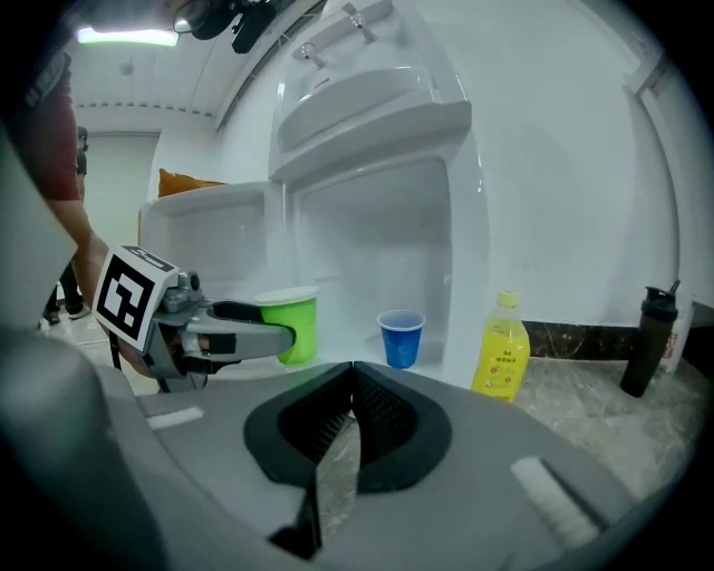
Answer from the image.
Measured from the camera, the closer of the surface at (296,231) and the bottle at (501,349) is the bottle at (501,349).
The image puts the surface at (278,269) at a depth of 0.278 meters.
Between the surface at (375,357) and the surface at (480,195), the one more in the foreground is the surface at (480,195).
